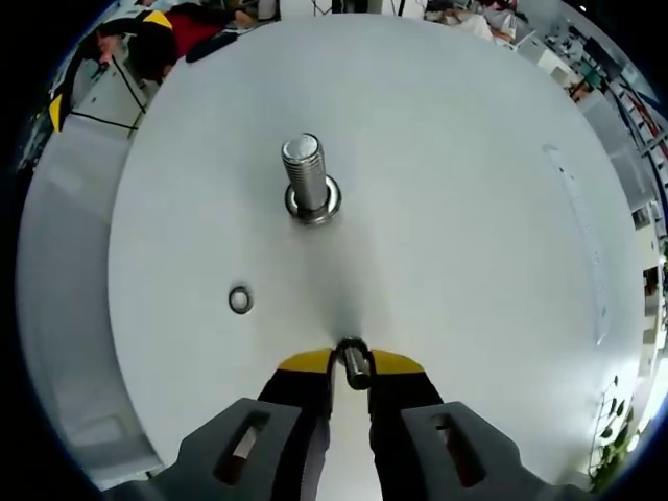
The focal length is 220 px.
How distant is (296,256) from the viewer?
0.144 metres

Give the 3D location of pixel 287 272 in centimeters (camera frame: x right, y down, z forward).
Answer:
(-3.5, 1.1, 14.1)

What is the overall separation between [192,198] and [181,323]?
10.2cm

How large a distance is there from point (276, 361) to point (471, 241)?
16.4 centimetres

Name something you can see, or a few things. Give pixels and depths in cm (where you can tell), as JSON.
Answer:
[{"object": "small upright bolt", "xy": [356, 373]}, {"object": "large washer", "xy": [313, 206], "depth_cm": 12.7}, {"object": "large upright bolt", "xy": [303, 165], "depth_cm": 8.8}, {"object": "small washer", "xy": [240, 301], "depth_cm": 13.6}]

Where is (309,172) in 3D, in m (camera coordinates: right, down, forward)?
(-0.015, -0.037, 0.095)

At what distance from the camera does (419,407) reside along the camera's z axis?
59 mm

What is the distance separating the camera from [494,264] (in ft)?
0.477

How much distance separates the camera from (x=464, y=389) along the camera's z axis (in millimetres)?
125

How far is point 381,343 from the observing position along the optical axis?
13.3 centimetres

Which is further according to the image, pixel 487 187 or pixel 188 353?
pixel 487 187

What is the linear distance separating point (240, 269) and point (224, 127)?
0.477 ft

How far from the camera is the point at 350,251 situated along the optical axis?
5.71 inches

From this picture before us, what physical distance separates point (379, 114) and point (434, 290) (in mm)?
160

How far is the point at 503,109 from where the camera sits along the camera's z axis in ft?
0.632

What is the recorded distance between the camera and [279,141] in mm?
164

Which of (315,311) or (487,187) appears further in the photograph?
(487,187)

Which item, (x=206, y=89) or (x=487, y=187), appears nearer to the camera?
(x=487, y=187)
